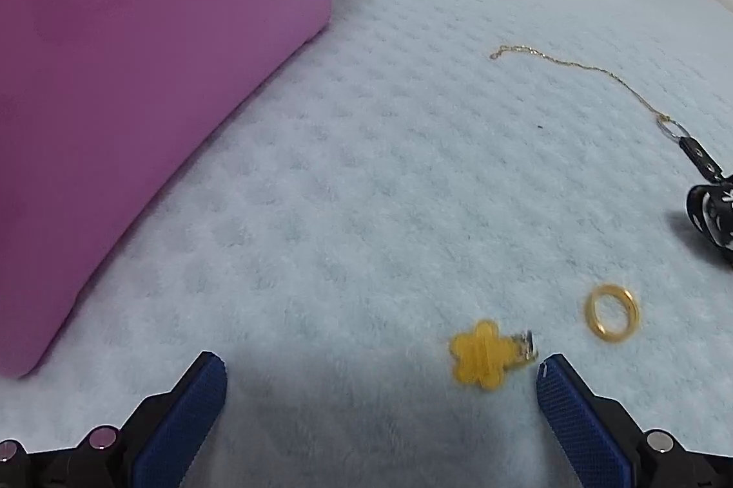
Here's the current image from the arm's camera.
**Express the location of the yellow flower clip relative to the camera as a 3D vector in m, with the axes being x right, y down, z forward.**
(0.029, 0.034, 0.111)

